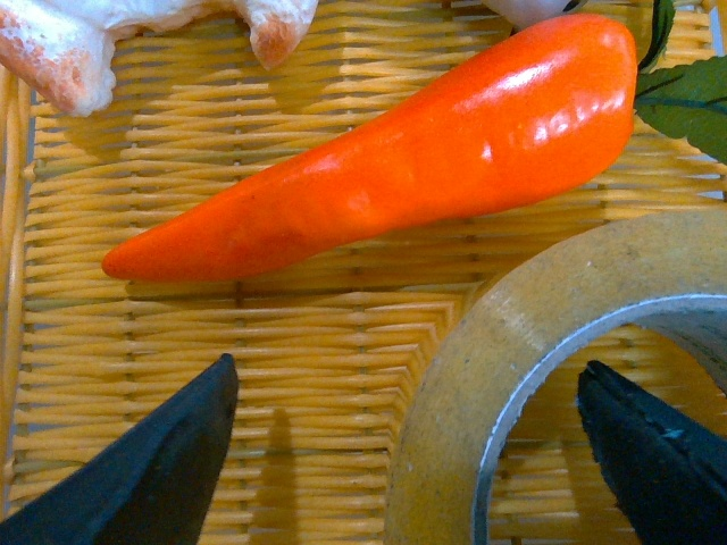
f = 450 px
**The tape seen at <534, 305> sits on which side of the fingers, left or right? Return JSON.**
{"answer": "right"}

